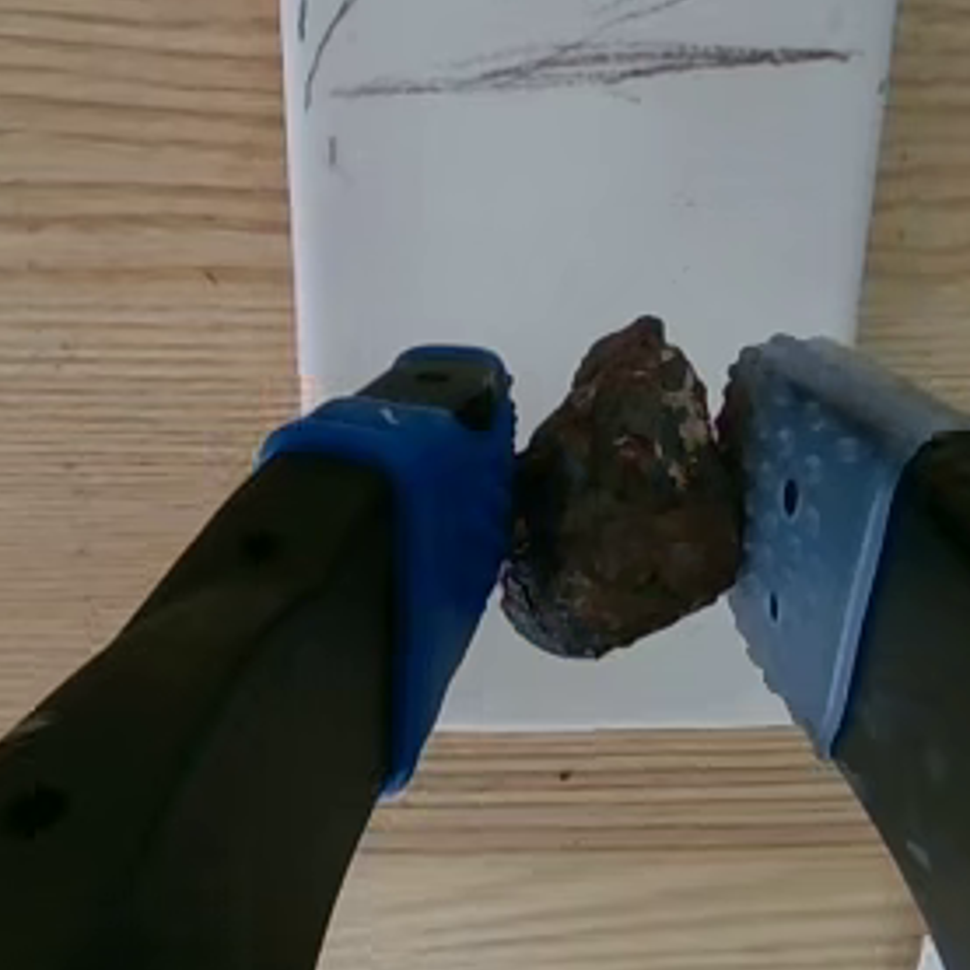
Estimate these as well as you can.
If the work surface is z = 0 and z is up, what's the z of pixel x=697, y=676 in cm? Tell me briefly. It's 1.5 cm up.
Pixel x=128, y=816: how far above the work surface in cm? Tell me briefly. Its height is 9.7 cm.
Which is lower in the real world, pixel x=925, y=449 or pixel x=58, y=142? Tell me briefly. Pixel x=58, y=142 is lower.
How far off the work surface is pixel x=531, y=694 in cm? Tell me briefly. It's 1.5 cm up.
